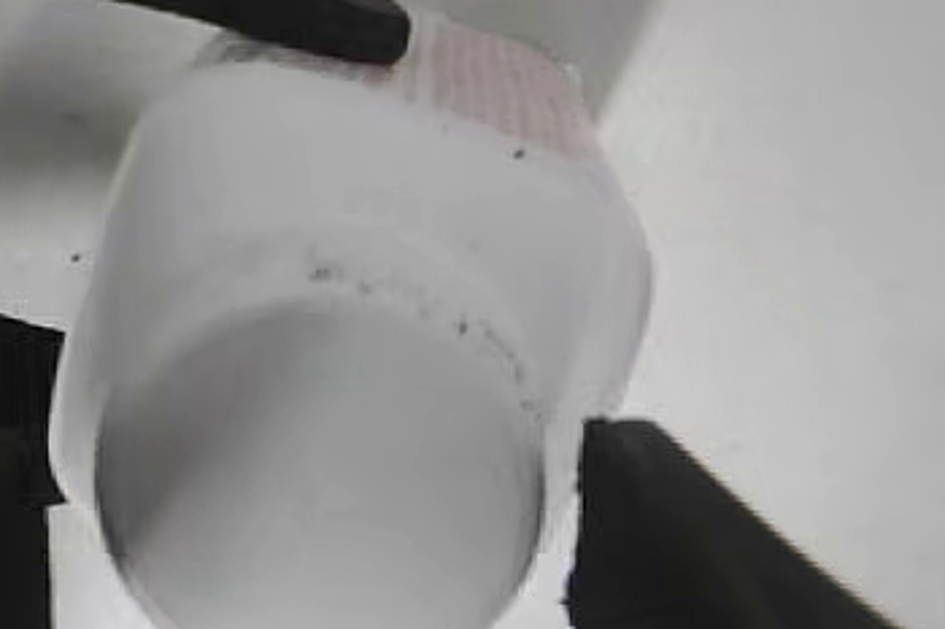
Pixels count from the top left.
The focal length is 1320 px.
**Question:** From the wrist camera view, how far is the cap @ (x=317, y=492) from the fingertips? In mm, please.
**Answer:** About 13 mm from the cap @ (x=317, y=492).

